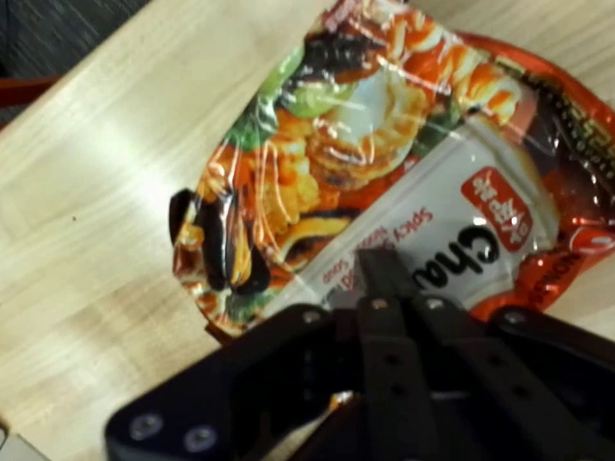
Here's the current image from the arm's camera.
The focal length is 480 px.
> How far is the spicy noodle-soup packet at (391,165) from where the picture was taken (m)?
0.155m
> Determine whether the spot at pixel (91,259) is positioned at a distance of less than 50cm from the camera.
yes
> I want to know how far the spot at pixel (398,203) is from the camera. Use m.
0.158m
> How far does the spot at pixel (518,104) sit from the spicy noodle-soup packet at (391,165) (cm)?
4.1cm
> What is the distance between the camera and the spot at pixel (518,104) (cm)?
14.3cm
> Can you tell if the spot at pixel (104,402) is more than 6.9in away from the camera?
yes
